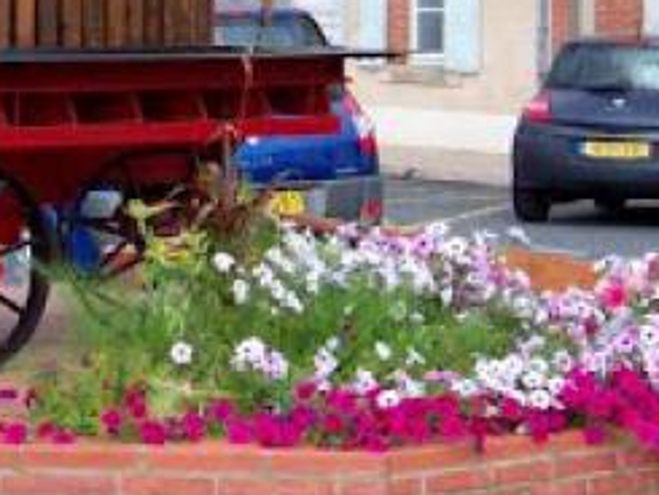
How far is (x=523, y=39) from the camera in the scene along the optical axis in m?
31.7

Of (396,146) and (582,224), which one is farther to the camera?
(396,146)

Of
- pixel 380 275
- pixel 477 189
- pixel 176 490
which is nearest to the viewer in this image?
pixel 176 490

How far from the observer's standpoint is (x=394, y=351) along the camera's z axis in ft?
23.8

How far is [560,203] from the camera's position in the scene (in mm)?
23452

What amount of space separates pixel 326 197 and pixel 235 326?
320 inches

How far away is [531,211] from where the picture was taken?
75.0 feet

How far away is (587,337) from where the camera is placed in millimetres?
7878

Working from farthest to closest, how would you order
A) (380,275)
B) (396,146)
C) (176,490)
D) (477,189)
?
1. (396,146)
2. (477,189)
3. (380,275)
4. (176,490)

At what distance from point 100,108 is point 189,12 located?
2.07 ft

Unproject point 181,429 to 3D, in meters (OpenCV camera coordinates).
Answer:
(-0.35, 0.43, 6.69)

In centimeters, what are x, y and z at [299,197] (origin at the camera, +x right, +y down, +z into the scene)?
(-15, -25, 1438)

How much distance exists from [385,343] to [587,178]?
15.0m

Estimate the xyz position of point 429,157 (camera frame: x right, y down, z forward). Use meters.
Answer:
(1.09, -0.99, 31.22)

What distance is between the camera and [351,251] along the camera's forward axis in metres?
8.05

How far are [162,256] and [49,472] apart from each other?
3.51 feet

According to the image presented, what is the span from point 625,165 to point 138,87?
13.9 meters

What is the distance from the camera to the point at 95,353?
7.21 m

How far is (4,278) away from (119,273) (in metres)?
0.45

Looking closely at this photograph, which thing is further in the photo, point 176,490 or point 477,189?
point 477,189

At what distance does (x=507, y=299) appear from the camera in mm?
8176

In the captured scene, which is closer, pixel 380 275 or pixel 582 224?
pixel 380 275

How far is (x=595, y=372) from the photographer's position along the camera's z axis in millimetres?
7238
